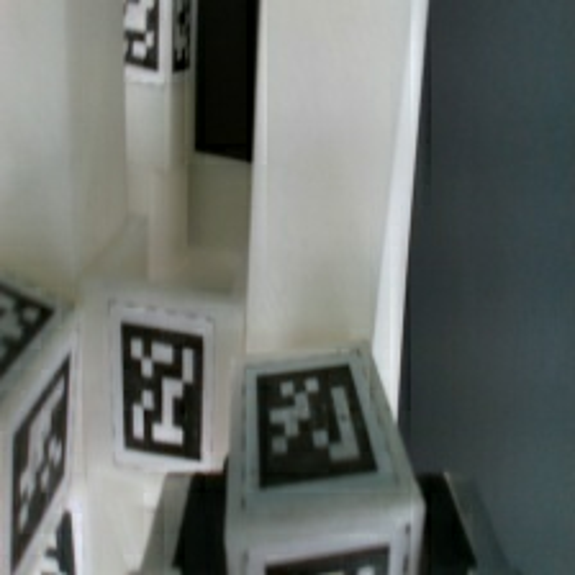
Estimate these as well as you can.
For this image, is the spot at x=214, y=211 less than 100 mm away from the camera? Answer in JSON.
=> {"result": false}
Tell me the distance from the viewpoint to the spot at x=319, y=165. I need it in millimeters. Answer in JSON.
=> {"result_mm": 93}
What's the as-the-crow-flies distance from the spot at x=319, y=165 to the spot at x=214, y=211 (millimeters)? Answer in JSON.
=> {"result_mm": 113}
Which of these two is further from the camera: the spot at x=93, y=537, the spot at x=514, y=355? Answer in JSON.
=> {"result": "spot at x=514, y=355"}
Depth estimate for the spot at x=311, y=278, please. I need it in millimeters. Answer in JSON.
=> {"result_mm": 98}
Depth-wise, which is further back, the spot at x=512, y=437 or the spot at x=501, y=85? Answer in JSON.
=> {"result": "spot at x=512, y=437"}
